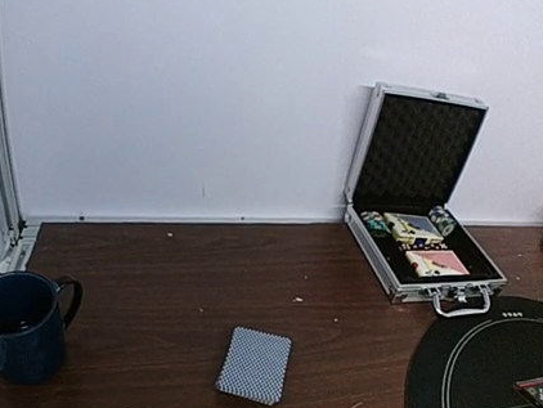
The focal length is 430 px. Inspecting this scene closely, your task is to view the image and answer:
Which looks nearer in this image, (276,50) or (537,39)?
(276,50)

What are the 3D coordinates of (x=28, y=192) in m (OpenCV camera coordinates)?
(-0.378, -0.023, 0.605)

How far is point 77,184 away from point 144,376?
0.342 m

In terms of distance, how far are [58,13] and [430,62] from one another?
1.806ft

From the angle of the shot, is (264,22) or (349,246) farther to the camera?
(349,246)

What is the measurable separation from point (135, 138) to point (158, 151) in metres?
0.040

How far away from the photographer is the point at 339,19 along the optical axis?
577 millimetres

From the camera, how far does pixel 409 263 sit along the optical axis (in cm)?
61.7

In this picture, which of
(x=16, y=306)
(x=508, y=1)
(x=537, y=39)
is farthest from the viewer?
(x=537, y=39)

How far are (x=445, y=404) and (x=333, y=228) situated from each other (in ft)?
1.140

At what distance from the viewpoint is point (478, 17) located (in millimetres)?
610

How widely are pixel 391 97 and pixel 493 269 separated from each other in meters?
0.312

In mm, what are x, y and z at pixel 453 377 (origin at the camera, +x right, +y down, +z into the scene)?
(222, 203, 461)

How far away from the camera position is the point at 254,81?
601 millimetres

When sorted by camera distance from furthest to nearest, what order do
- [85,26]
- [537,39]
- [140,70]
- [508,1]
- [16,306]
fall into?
1. [537,39]
2. [508,1]
3. [140,70]
4. [85,26]
5. [16,306]

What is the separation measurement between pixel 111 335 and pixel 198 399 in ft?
0.421

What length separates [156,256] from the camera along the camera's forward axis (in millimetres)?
577

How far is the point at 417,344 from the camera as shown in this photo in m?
0.506

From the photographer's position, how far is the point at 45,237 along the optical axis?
22.48 inches

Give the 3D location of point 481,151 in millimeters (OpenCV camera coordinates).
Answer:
(396, -102, 749)

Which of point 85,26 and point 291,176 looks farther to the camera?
point 291,176

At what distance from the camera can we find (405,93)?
60.7 cm

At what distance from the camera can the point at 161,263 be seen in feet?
1.857
